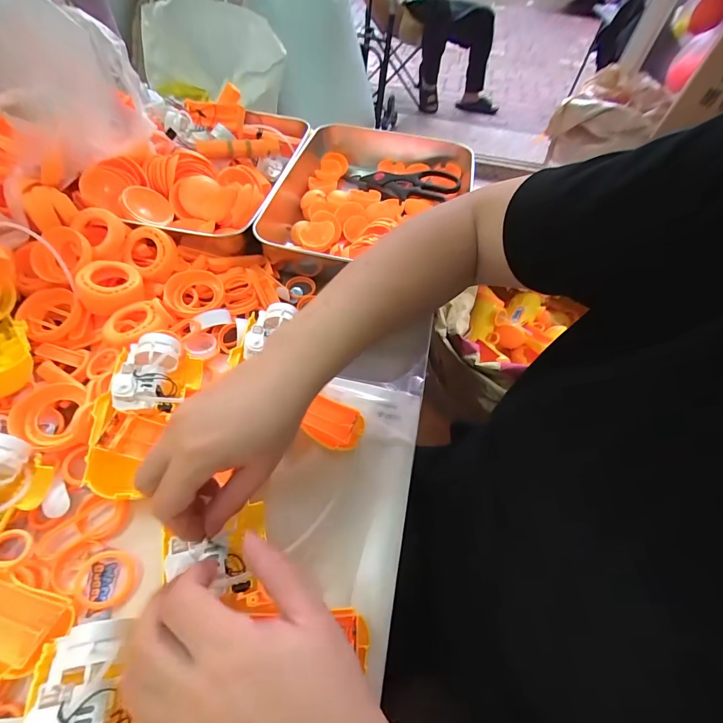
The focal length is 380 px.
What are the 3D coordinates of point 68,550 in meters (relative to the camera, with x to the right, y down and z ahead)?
(-0.211, 0.136, 0.270)

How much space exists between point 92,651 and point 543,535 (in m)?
0.317

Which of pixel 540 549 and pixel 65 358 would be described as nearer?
pixel 540 549

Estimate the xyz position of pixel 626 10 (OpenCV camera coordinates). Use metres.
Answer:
(1.125, -1.487, 1.583)

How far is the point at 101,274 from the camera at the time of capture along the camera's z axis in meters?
0.386

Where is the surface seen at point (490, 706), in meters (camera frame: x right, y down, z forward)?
(0.082, 0.220, 0.242)

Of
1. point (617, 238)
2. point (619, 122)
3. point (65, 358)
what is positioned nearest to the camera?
point (617, 238)

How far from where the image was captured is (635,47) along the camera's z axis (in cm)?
158.3

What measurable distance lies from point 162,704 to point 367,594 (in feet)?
0.470

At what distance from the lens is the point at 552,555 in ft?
0.994

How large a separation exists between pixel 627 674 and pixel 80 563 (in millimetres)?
377

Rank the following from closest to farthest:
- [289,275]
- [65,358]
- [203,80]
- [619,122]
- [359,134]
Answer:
[65,358], [289,275], [359,134], [203,80], [619,122]

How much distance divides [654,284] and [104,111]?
564 millimetres

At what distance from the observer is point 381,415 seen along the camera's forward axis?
35.0 centimetres

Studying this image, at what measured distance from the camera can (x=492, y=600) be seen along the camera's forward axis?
292 mm

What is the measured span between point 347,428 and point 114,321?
0.253 m

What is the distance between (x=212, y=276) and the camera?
407 millimetres

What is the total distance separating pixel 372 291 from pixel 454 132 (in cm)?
252.0

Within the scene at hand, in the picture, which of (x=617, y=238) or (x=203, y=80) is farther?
(x=203, y=80)

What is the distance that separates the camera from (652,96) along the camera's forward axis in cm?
166.0

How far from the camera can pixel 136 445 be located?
11.60 inches

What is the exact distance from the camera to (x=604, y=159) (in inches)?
9.25

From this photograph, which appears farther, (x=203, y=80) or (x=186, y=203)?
(x=203, y=80)
